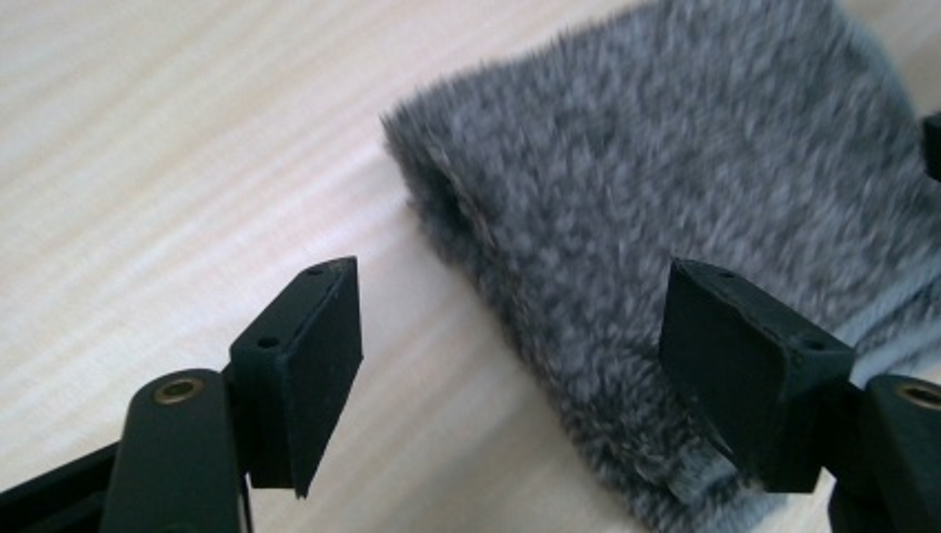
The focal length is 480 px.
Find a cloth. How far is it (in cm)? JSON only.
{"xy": [620, 256], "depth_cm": 12.8}
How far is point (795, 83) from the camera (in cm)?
14.6
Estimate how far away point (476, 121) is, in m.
0.13
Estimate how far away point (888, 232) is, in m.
0.13
